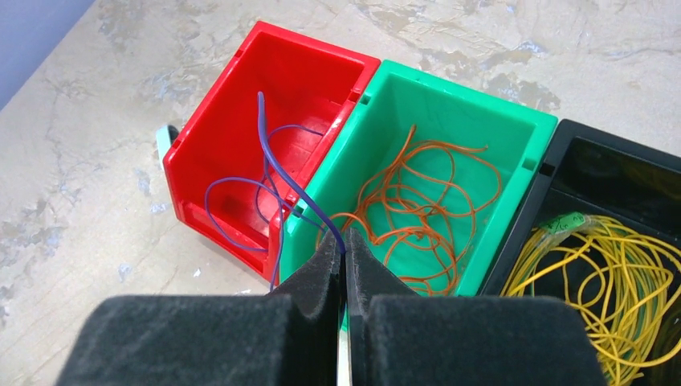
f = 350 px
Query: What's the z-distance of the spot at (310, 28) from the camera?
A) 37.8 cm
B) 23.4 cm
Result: A
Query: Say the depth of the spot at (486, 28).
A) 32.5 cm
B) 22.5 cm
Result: A
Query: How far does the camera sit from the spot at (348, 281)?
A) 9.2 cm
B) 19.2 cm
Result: A
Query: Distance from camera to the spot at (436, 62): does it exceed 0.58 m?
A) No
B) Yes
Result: A
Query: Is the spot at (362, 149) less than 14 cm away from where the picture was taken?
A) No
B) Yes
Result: A
